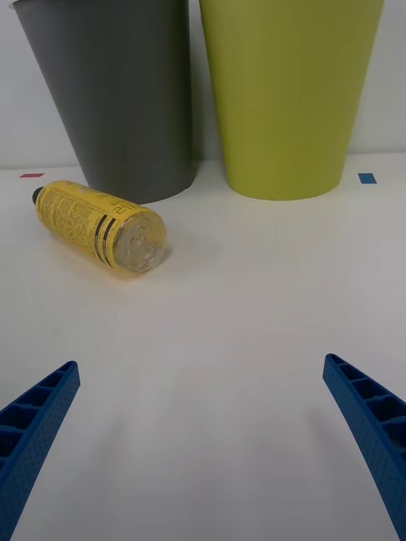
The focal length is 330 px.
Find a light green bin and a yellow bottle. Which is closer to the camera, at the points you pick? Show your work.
Light green bin: at (288, 96), depth ≈ 34.0 cm
Yellow bottle: at (113, 232), depth ≈ 27.7 cm
Compare the depths: 27.7 < 34.0
Answer: yellow bottle
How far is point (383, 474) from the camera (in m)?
0.10
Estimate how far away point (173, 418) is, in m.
0.20
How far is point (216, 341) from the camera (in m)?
0.24
